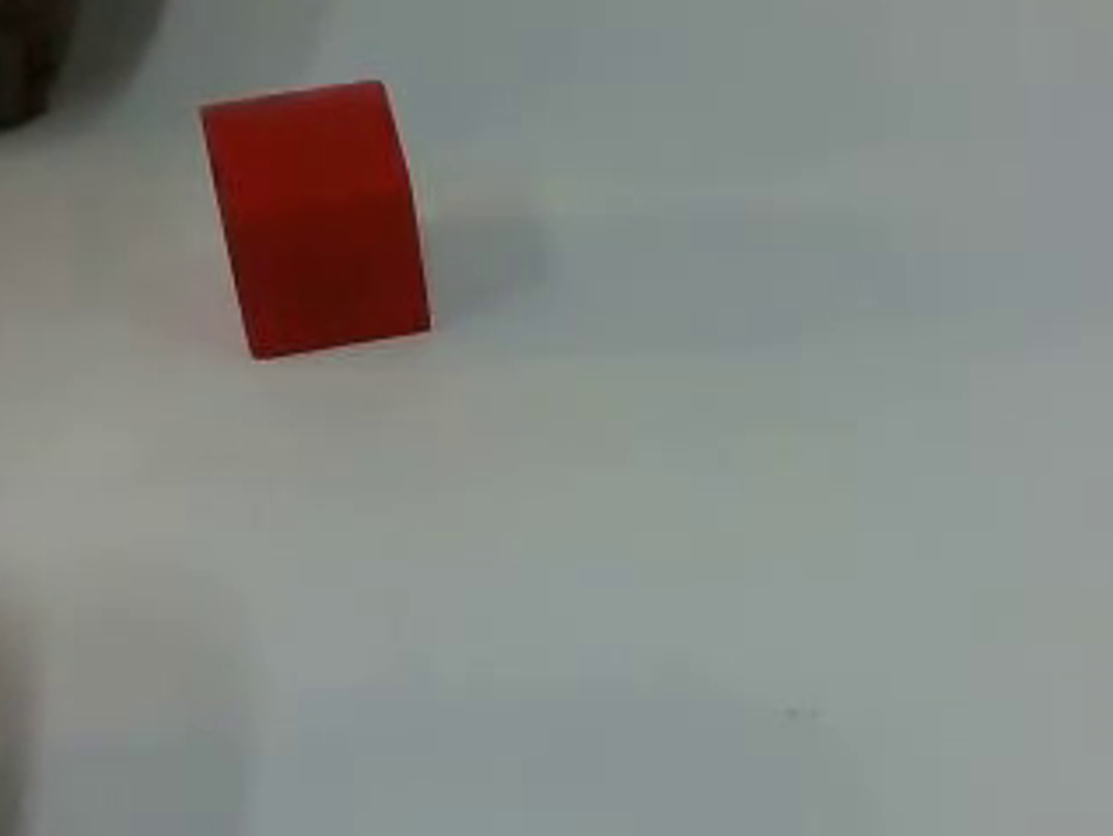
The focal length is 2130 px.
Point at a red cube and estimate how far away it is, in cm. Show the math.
Location: (309, 166)
Endpoints: (295, 94), (341, 345)
Size in pixels = √((341 - 295)² + (345 - 94)²) = 255 px
Real size ≈ 6.5 cm
Depth = focal length × real size / size in pixels = 2130 × 6.5 / 255 = 54.3 cm
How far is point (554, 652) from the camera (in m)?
0.50
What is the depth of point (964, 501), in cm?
52.3
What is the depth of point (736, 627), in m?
0.50
